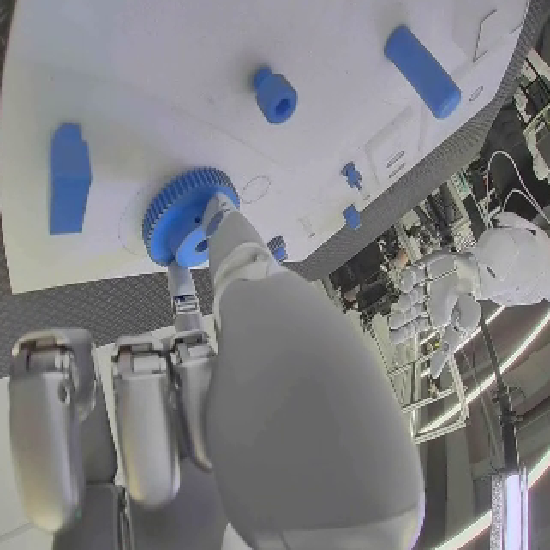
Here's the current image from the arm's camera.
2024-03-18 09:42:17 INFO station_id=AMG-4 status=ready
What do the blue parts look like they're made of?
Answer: They look like they're made of plastic.
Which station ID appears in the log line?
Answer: The station ID in the log line is AMG-4.
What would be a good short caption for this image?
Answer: Robot hand reaching for a blue gear
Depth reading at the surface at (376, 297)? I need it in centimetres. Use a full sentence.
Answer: The distance from the camera to the surface at (376, 297) comes out to 177.6 cm.
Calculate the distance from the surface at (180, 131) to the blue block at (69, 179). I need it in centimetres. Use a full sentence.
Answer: The surface at (180, 131) and the blue block at (69, 179) sit about 5.0 cm from each other.
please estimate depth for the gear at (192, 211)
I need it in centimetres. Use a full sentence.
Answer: The camera is separated from the gear at (192, 211) by 11.2 cm.
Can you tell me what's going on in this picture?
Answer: A grey robotic hand is touching a blue gear on a white surface with other blue parts, while another robotic hand is visible off to the right.
